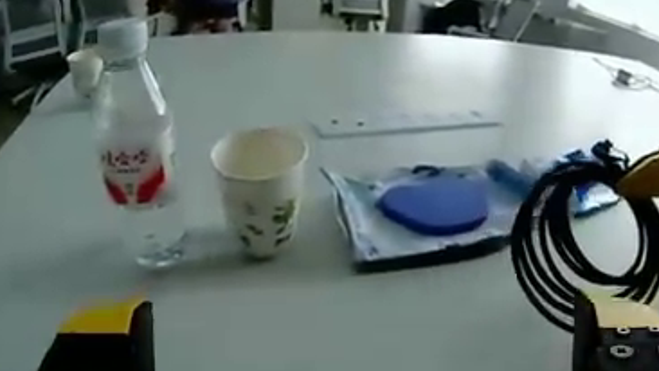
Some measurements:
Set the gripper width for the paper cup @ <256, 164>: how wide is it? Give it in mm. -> 56mm
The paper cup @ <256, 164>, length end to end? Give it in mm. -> 98mm
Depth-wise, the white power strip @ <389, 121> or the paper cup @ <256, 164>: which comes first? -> The paper cup
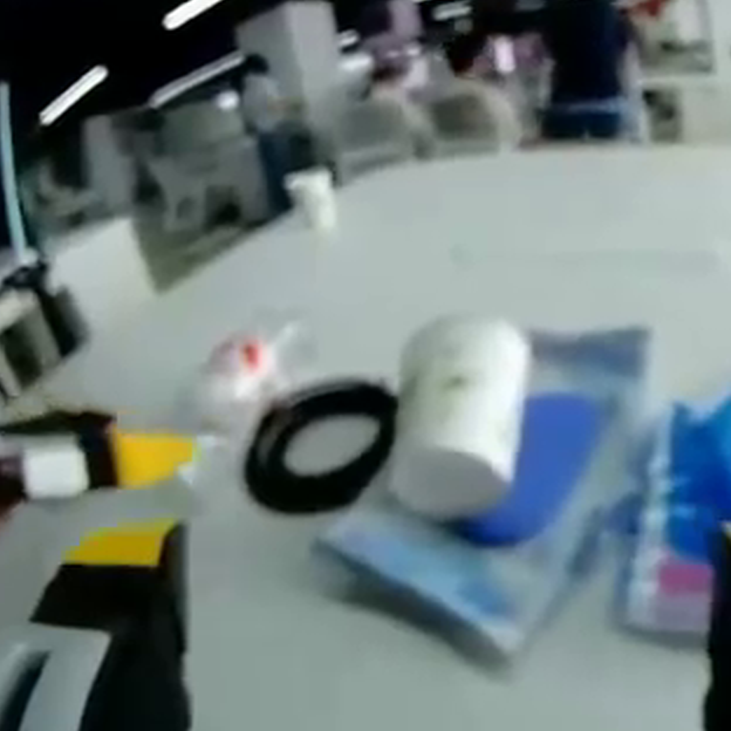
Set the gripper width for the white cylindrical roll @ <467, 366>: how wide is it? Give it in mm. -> 56mm
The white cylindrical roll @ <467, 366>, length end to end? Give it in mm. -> 97mm
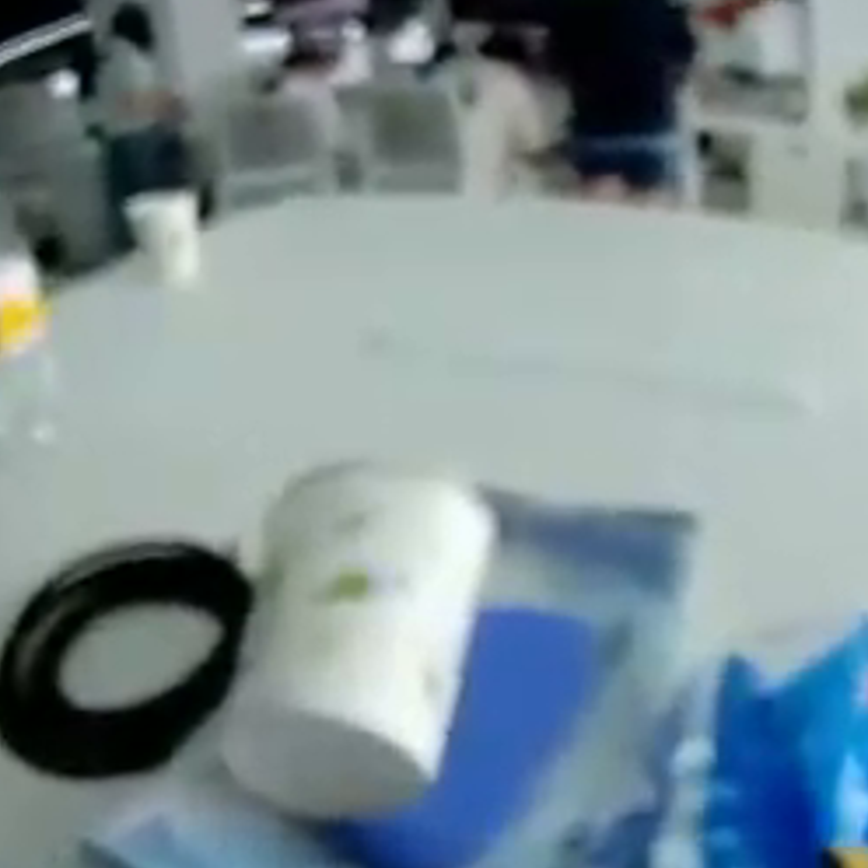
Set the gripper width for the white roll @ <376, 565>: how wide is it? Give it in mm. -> 54mm
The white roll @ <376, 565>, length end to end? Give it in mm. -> 94mm
